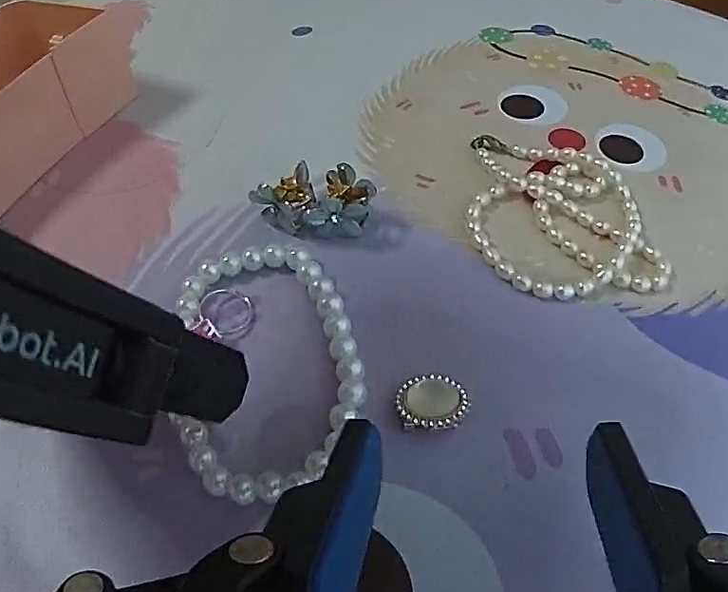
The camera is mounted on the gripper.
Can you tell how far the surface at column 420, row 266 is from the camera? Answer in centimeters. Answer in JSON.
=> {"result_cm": 18.3}
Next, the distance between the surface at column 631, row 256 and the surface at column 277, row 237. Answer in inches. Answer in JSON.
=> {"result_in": 4.7}
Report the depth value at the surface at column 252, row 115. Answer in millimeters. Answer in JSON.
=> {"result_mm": 242}
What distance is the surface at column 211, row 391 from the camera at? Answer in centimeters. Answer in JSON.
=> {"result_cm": 13.2}
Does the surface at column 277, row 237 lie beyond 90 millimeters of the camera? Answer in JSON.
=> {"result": true}
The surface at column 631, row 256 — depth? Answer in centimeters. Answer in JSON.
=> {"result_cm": 17.7}
